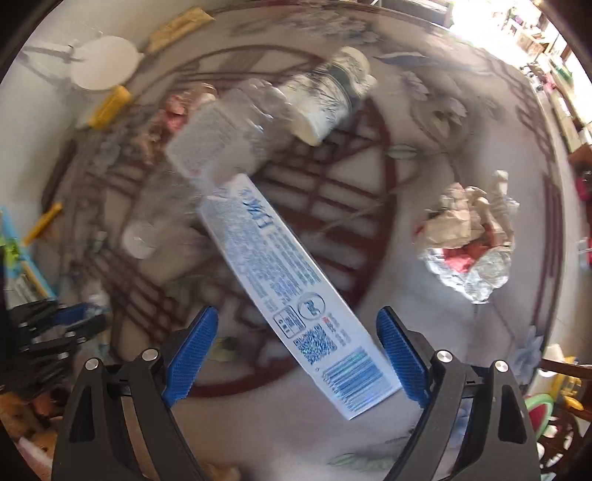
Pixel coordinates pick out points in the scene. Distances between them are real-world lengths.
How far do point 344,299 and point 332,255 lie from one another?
31 mm

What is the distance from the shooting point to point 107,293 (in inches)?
7.03

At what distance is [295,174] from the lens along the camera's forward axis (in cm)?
16.6

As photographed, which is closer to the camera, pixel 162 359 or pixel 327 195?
pixel 162 359

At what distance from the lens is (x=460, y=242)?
0.306ft

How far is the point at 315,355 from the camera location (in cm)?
9.9

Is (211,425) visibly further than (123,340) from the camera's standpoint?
No

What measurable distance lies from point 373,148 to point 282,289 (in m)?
0.132

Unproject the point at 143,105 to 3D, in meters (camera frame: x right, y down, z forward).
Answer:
(-0.220, -0.207, 0.222)

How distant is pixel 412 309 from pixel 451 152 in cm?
13.6

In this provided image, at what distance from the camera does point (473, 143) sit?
148 mm

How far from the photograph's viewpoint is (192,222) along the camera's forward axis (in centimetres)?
17.2

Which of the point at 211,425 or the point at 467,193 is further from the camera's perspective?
the point at 211,425

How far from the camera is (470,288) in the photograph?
3.88 inches

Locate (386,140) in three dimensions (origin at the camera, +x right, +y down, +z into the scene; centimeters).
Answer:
(7.4, -8.9, 16.0)

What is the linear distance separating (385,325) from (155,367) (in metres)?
0.099

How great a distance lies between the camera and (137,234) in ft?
0.484
